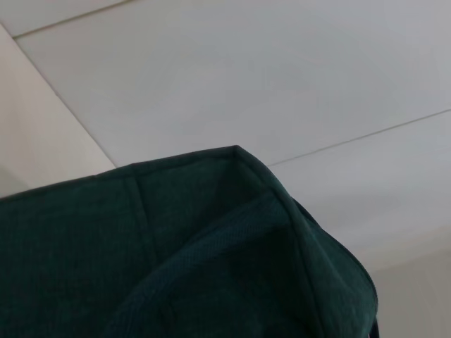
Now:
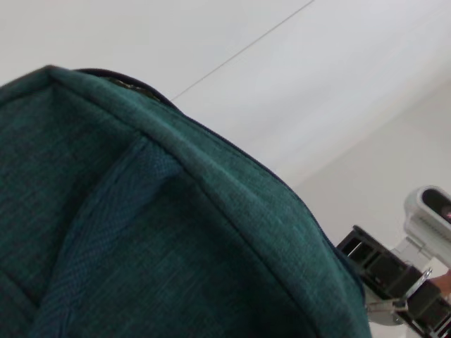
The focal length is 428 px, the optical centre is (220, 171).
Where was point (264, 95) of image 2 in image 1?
[340, 189]
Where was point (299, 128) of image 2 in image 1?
[361, 228]
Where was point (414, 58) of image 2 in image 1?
out of view
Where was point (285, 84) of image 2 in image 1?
[364, 185]
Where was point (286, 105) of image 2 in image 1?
[357, 204]
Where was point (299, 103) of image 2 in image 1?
[370, 205]
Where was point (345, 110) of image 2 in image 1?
[412, 225]
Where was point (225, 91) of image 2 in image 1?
[306, 175]
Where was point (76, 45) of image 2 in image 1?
[196, 103]
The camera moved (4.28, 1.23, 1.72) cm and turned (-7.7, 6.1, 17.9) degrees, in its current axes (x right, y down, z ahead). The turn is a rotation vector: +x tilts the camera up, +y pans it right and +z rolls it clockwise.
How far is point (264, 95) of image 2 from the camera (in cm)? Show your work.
Match in image 1: (340, 189)
Lens distortion: small
Corrected for the turn = (340, 189) rotated by (7.7, -6.1, -17.9) degrees = (284, 102)
Disparity in x = 284 − 264 = 20 px
Pixels from centre = 284 − 220 = 64 px
Depth = (focal length × move right − pixels from centre × move ahead) ÷ disparity = (428 × 4.28 − 64 × 1.72) ÷ 20 = (1831.84 − 110.08) ÷ 20 = 1721.76 ÷ 20 = 86.1 cm
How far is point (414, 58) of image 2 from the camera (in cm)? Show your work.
Match in image 1: out of view, so can't triangulate
Depth by eye ≈ 126.6 cm
